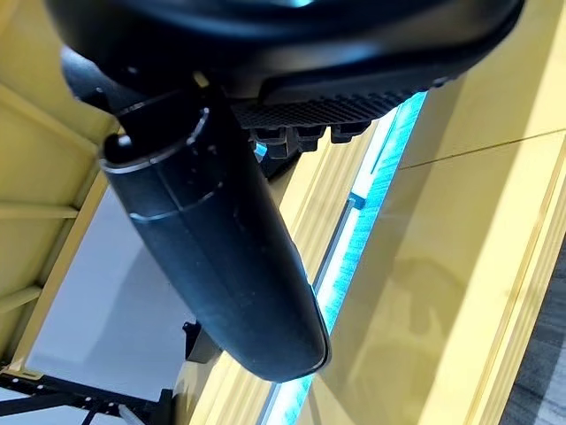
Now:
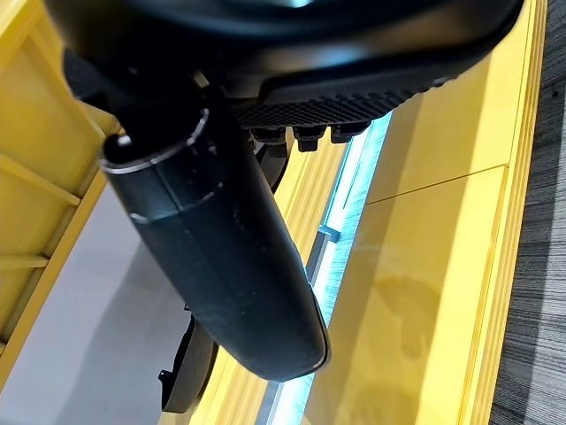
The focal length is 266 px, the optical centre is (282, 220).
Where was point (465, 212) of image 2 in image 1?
[513, 182]
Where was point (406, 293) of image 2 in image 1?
[433, 266]
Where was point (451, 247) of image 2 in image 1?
[491, 220]
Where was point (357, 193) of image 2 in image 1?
[388, 157]
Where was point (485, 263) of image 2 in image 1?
[529, 240]
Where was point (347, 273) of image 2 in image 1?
[370, 242]
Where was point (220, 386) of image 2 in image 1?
hidden
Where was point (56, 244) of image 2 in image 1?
[83, 197]
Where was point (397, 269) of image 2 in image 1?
[426, 240]
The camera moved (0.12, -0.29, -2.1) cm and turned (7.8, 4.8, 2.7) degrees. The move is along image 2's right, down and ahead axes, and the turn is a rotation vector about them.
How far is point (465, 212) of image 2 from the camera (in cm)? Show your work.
Match in image 1: (513, 182)
Lens distortion: small
Without the rotation = (513, 182) rotated by (-7.8, -4.8, -2.7) degrees = (473, 210)
Disparity in x = 473 - 465 = 8 px, too small to triangulate
Depth ≈ 50.8 cm
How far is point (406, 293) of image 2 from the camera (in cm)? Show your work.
Match in image 1: (433, 266)
Lens distortion: small
Without the rotation = (433, 266) rotated by (-7.8, -4.8, -2.7) degrees = (412, 295)
Disparity in x = 412 - 406 = 6 px, too small to triangulate
Depth ≈ 54.7 cm
